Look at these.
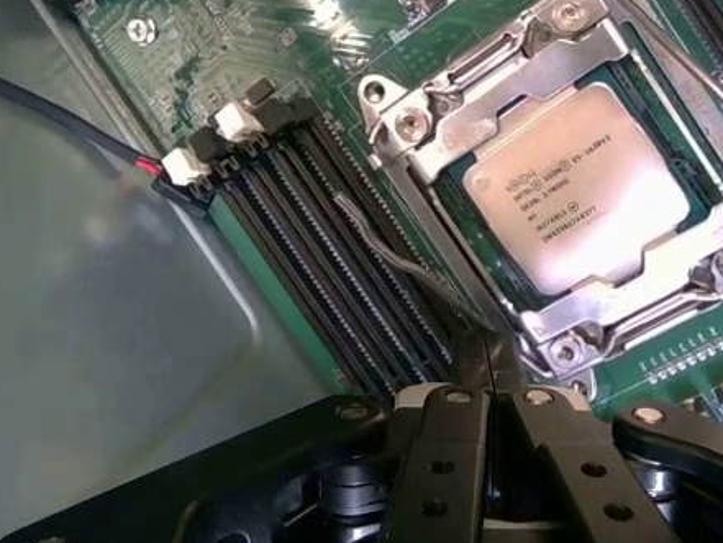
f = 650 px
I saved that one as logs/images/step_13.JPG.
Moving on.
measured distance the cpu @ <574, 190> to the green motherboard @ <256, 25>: 93 millimetres
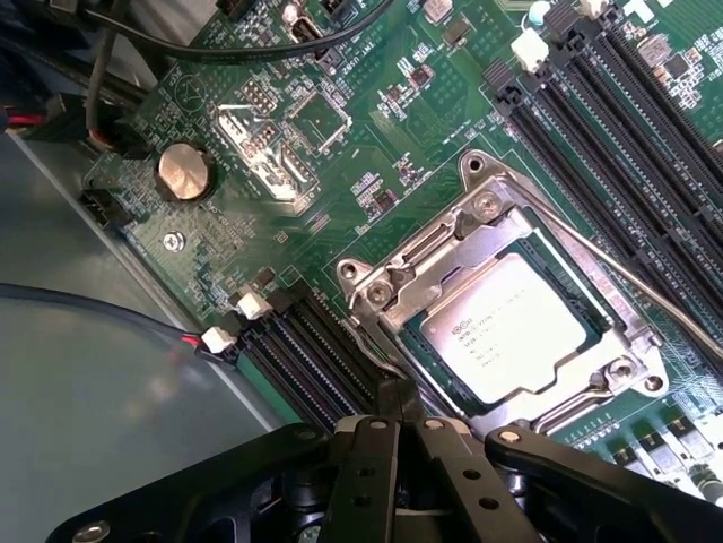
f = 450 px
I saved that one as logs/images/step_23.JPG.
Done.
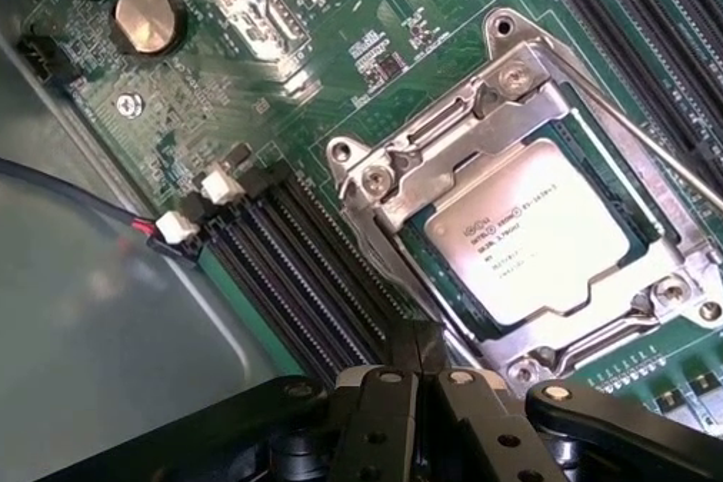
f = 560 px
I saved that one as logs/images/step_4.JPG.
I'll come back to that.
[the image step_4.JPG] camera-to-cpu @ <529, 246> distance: 148 millimetres
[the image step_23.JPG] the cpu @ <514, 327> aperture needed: 42 millimetres
